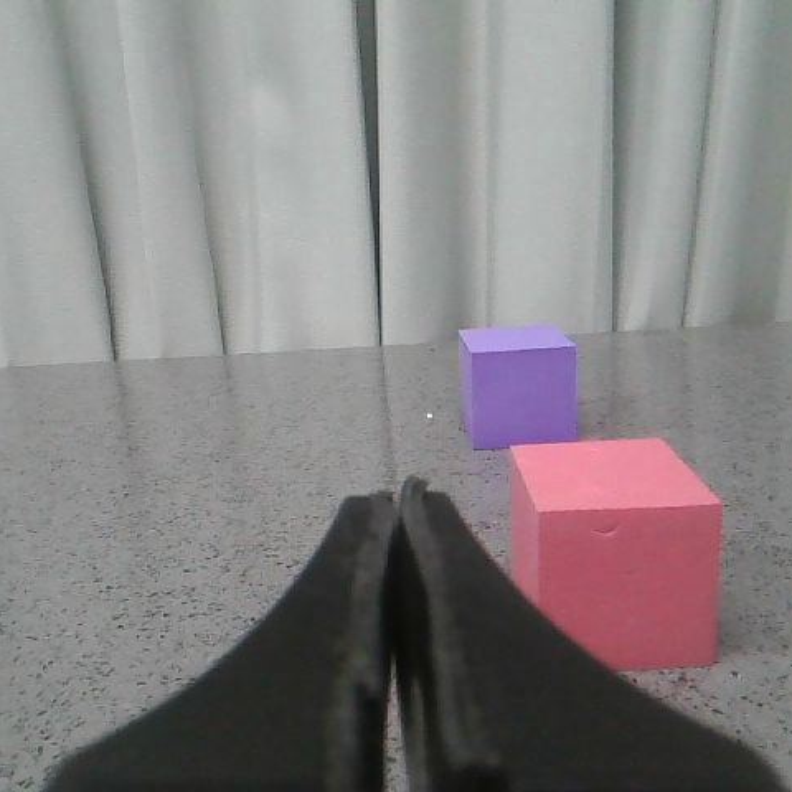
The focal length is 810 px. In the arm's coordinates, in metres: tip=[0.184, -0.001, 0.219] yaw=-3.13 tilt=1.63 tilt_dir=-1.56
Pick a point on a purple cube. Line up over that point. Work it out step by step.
Purple cube: at (515, 370)
Spot straight below the gripper: below the picture
Offset right in the picture ≈ 0.072 m
Offset up in the picture ≈ 0.340 m
Picture right, in the arm's axes = (cos(yaw), sin(yaw)) = (cos(-3.13), sin(-3.13)) = (-1.000, -0.012)
Picture up, in the arm's axes = (-sin(yaw), cos(yaw)) = (0.012, -1.000)
Move = offset right × picture right + offset up × picture up = 0.072 × (-1.000, -0.012) + 0.340 × (0.012, -1.000) = (-0.068, -0.341) m
Target = tip + move = (0.184, -0.001) + (-0.068, -0.341) = (0.116, -0.342) m
Length of the move = √((-0.068)² + (-0.341)²) = 0.348 m
Lined up before the move (within 0.02 m)? 0.348 ≥ 0.02, so no
